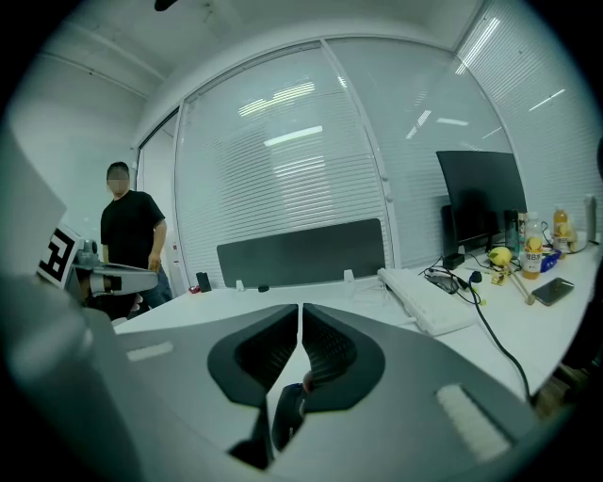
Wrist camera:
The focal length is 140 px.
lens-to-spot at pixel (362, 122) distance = 0.534 metres
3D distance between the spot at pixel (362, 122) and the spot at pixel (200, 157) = 0.950 metres
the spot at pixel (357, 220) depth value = 0.541 metres
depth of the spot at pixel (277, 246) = 0.618 metres
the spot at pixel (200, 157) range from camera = 0.731 metres
